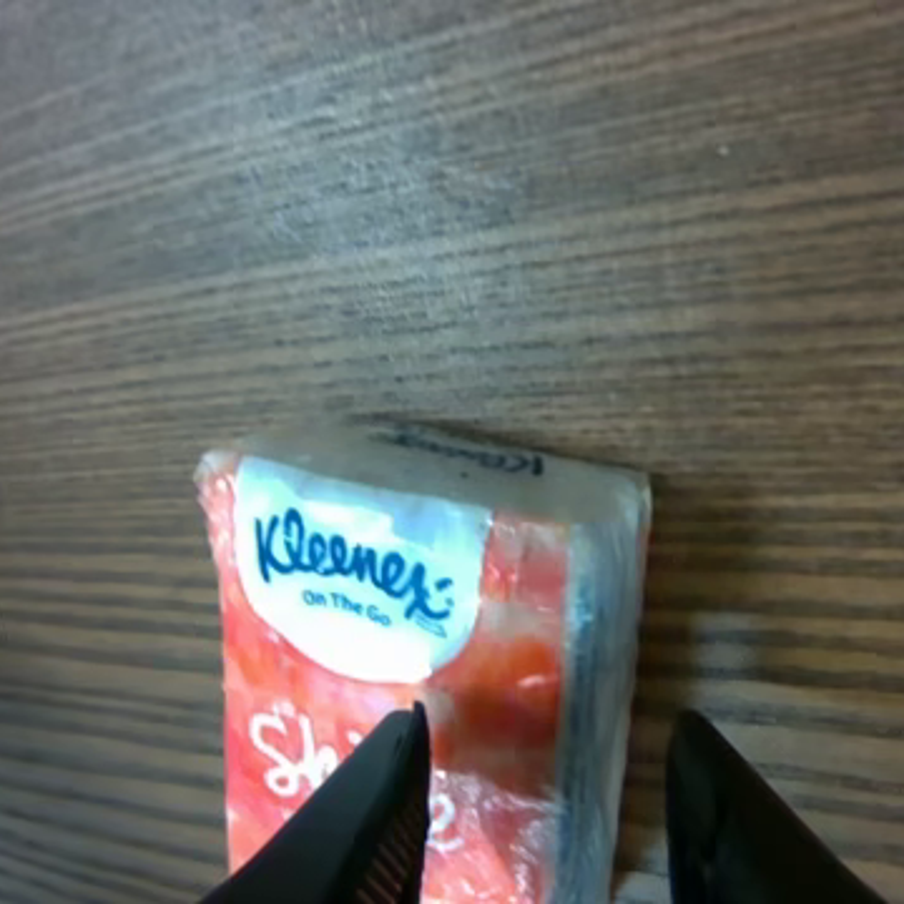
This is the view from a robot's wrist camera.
**Work out how much the end effector should move sideways and vertically to point at the packet at pixel (430, 553). Tell me briefly.**
Roughly 1.3 centimetres left and 2.3 centimetres up.

**how far ahead of the gripper tips is the packet at pixel (430, 553) along its axis
Tell me briefly.**
Around 0.6 centimetres forward.

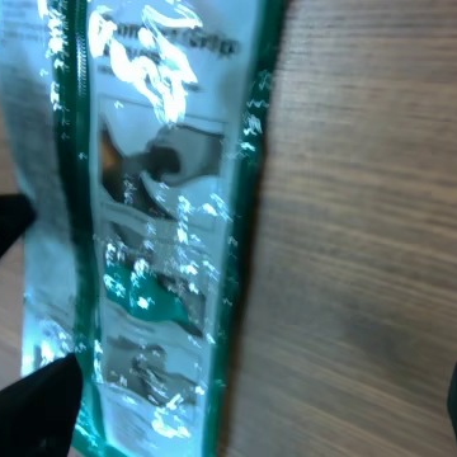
**Work out how much the end effector should move sideways and vertically to point at the package. Tell me briefly.**
Roughly 4.9 centimetres left and 5.8 centimetres up.

**how far ahead of the gripper tips is the package along its axis
Tell me briefly.**
Around 8.9 centimetres forward.

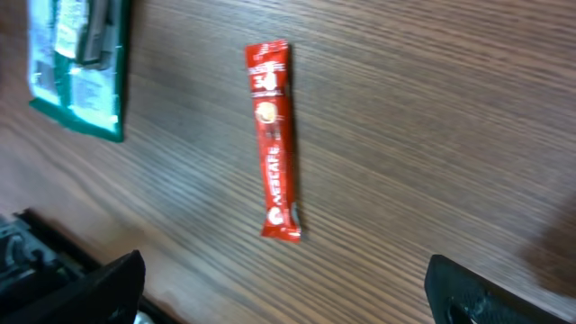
**Work out how much the end effector should move sideways and vertically to point at the packet at pixel (266, 54). Tell me briefly.**
Roughly 1.4 centimetres left and 5.4 centimetres up.

**how far ahead of the gripper tips is the packet at pixel (266, 54) along its axis
Tell me briefly.**
Around 15.0 centimetres forward.

